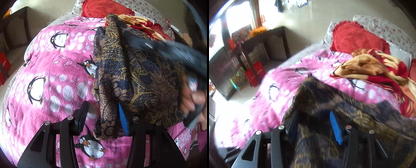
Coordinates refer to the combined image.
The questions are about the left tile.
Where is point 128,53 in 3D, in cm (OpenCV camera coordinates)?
(5.4, -6.4, 14.7)

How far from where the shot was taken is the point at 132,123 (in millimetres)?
71

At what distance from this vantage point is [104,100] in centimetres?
10.9

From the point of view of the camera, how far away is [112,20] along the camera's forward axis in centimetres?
13.1

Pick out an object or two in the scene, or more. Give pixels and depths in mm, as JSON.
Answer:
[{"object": "pink penguin blanket", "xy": [54, 82], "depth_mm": 109}]

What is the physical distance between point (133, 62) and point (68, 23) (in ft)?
1.19

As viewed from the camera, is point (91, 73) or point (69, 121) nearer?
point (69, 121)

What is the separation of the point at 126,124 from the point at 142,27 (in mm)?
356

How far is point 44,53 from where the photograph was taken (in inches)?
6.12

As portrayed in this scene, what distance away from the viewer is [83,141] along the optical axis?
0.09m

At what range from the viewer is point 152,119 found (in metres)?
0.12

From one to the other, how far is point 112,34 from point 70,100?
13.6 centimetres

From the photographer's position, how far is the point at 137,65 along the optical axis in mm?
144

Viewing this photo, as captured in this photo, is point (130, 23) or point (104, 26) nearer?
point (104, 26)

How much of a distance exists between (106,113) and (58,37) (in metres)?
0.21

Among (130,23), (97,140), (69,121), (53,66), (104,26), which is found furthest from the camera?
(130,23)

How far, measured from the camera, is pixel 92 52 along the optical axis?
165 millimetres

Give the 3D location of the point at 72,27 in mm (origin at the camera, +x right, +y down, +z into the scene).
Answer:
(-85, -160, 171)
